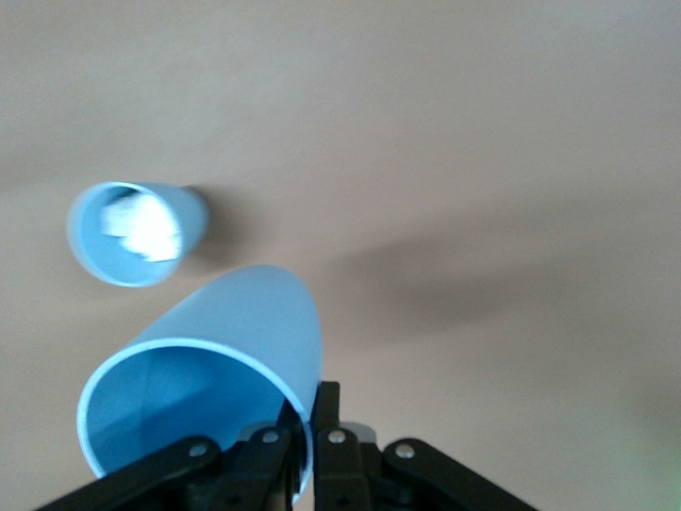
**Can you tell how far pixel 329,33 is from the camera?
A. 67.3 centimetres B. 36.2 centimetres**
B

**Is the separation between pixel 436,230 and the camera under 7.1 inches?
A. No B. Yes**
A

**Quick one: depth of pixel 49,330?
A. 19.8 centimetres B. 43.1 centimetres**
B

